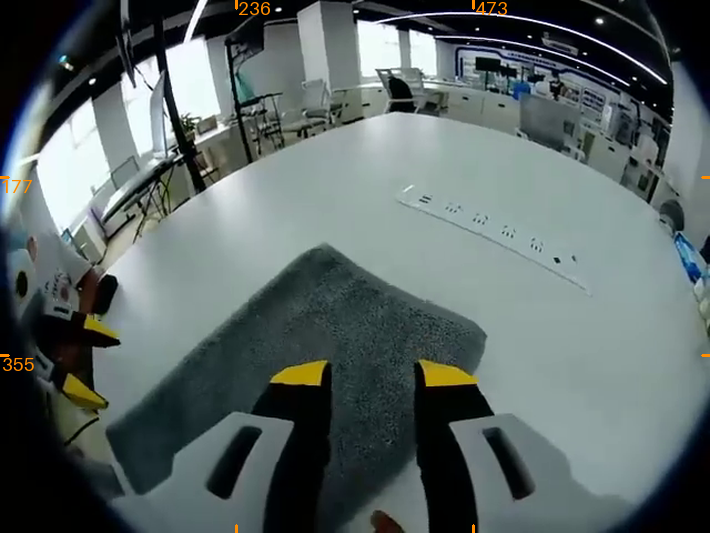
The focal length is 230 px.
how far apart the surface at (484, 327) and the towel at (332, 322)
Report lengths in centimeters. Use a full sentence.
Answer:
The surface at (484, 327) and the towel at (332, 322) are 13.1 cm apart.
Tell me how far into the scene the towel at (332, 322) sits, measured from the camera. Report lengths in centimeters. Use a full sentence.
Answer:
The towel at (332, 322) has a depth from the camera of 19.2 cm.
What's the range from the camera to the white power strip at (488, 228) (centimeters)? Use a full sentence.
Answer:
Along the camera's viewing axis, the white power strip at (488, 228) is 26.8 cm out.
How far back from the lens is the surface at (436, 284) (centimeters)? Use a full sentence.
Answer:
Along the camera's viewing axis, the surface at (436, 284) is 21.6 cm out.
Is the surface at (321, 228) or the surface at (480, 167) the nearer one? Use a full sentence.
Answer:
Looking at the surface at (321, 228) and the surface at (480, 167), the camera sits closer to the surface at (321, 228).
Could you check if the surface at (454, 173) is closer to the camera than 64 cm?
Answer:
yes
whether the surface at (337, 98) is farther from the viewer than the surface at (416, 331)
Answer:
yes
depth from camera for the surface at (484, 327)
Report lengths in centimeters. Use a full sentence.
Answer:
The surface at (484, 327) appears at a camera distance of 17.8 cm.
